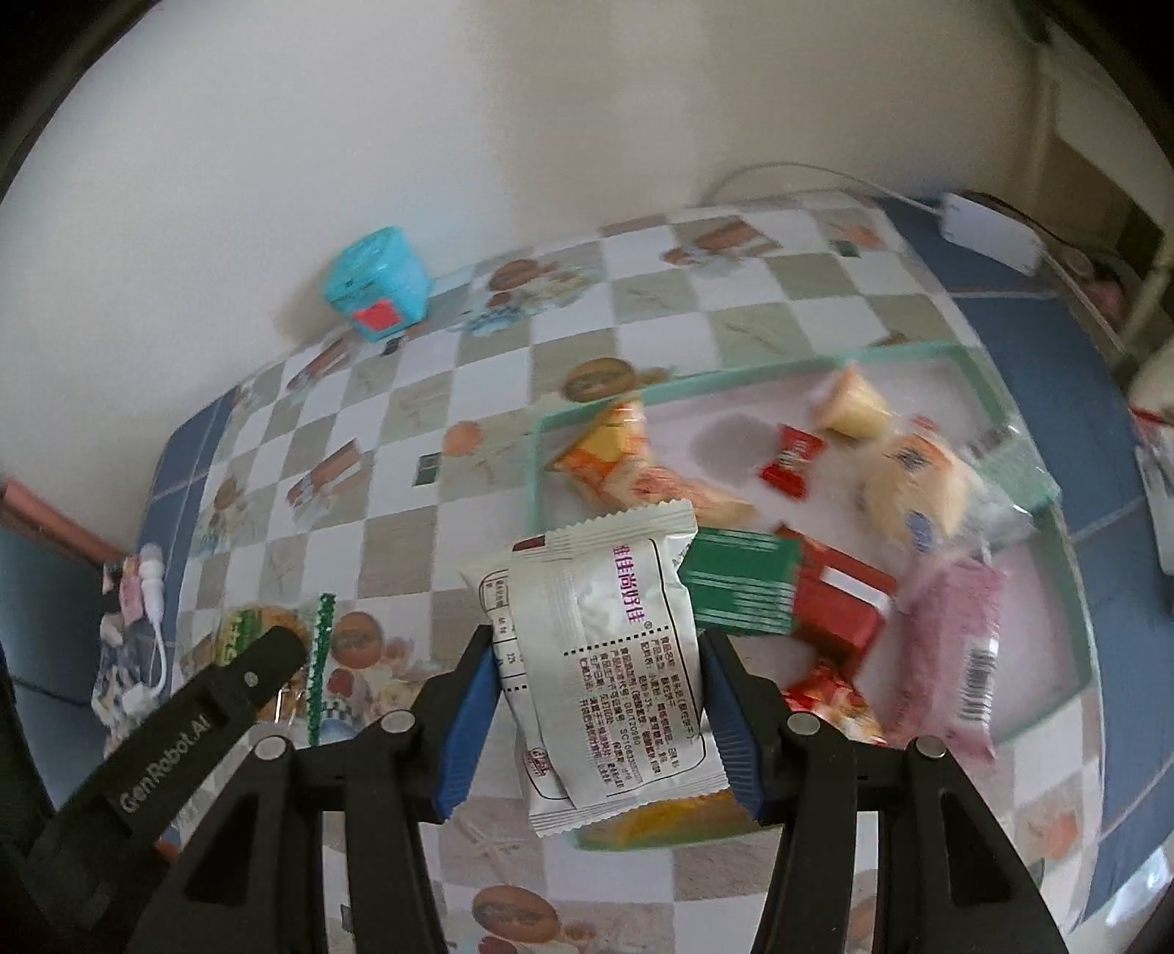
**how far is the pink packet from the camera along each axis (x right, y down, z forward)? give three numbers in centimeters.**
15.7, 5.7, 14.4

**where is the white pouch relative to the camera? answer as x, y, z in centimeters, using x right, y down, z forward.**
0.4, 3.2, 10.4

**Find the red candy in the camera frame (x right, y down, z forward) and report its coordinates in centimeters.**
10.6, -3.1, 22.6

